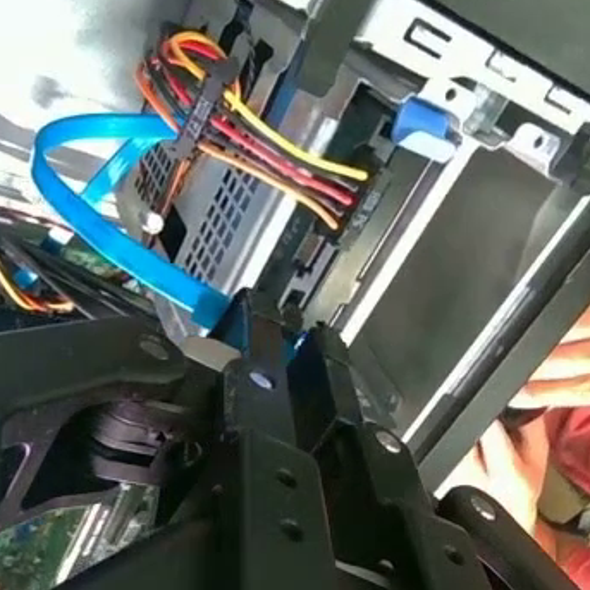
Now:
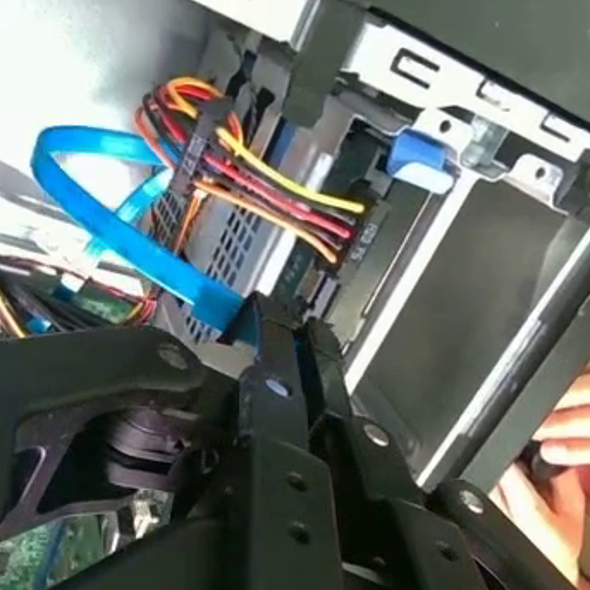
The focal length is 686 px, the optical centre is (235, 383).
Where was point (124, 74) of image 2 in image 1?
[112, 16]
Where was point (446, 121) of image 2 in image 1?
[452, 89]
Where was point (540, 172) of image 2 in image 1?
[539, 141]
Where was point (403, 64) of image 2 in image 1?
[416, 34]
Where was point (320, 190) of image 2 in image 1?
[323, 155]
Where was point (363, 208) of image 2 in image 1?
[367, 176]
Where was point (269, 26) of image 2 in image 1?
out of view
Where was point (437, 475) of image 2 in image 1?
[421, 434]
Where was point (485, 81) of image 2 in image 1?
[495, 52]
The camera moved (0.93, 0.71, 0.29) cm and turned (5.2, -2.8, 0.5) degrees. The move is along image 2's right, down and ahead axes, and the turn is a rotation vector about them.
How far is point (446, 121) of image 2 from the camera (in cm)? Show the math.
Same point in image 1: (452, 89)
Lens distortion: small
With the camera's turn undone = (452, 89) rotated by (-5.2, 2.8, -0.5) degrees = (479, 154)
Shift in x = 479 - 446 = 33 px
Pixels from centre = 479 - 235 = 244 px
Depth = (focal length * move right - pixels from centre * move ahead) / shift = (686 * 0.93 - 244 * 0.29) / 33 = (637.98 - 70.76) / 33 = 567.22 / 33 = 17.2 cm
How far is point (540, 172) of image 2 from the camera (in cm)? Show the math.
Same point in image 1: (539, 141)
Lens distortion: small
With the camera's turn undone = (539, 141) rotated by (-5.2, 2.8, -0.5) degrees = (569, 202)
Shift in y = 202 - 172 = 30 px
Pixels from centre = 202 - 383 = -181 px
Depth = (focal length * move down - pixels from centre * move ahead) / shift = (686 * 0.71 - (-181) * 0.29) / 30 = (487.06 - (-52.49)) / 30 = 539.55 / 30 = 18.0 cm
